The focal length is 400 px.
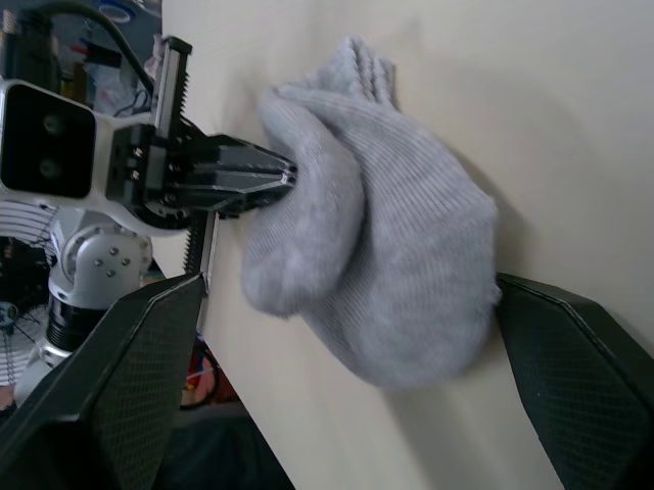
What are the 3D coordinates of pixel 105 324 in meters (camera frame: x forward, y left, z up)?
(0.067, 0.038, -0.014)

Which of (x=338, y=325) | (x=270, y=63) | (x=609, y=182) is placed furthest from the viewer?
(x=270, y=63)

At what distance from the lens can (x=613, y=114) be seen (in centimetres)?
7.9

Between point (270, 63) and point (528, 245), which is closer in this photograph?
point (528, 245)

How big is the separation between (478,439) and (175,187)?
6.21 inches

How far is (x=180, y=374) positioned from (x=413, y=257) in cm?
5.6

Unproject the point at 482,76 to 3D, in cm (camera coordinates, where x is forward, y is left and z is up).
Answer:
(10.2, -4.0, 4.3)

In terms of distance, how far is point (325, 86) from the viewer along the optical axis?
0.145 meters

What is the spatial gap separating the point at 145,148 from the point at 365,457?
161 mm

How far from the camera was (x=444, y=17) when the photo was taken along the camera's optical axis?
11.4cm

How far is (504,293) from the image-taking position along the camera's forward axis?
90 mm

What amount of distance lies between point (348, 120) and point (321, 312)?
0.058m

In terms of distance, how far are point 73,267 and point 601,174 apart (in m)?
0.297

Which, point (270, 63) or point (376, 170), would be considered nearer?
point (376, 170)

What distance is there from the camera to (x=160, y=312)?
7.5cm

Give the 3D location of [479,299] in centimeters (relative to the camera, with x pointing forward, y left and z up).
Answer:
(8.7, -3.3, -1.3)

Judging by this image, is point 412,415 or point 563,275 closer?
point 563,275

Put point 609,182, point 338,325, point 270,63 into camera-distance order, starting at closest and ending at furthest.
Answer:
point 609,182 → point 338,325 → point 270,63

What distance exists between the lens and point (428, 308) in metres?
0.090

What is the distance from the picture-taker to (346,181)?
105 millimetres

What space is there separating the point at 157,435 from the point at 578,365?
2.95 inches

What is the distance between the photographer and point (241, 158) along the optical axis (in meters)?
0.153

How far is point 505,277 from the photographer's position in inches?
3.60
